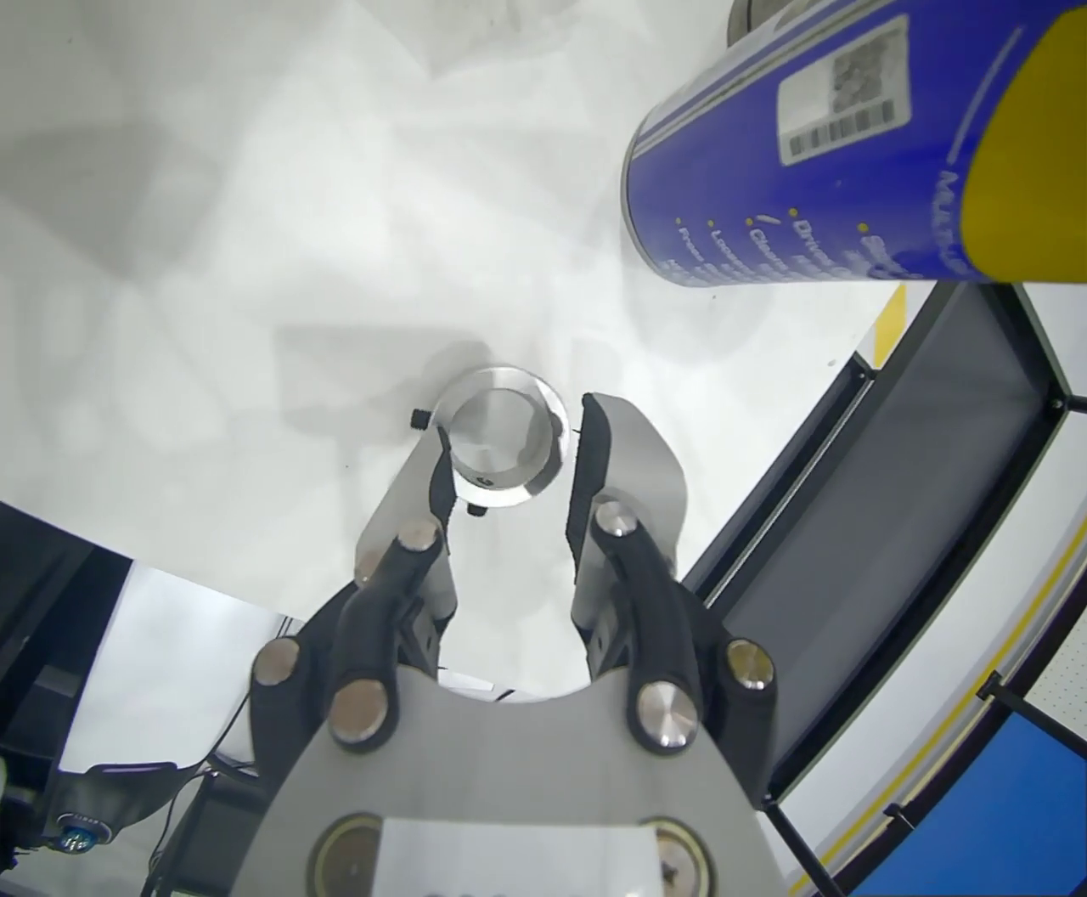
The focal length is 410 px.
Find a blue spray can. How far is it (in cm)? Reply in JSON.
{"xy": [807, 162], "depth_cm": 7.1}
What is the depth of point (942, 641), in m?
1.537
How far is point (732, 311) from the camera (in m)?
0.159
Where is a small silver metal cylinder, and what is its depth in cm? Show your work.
Position in the image: (501, 442)
Edges: (476, 368), (530, 498)
Size in pixels = sqrt((530 - 476)^2 + (498 - 368)^2) = 141 px
Real size ≈ 5.0 cm
Distance = focal length * real size / size in pixels = 410 * 5.0 / 141 = 14.5 cm
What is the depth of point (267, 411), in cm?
13.4
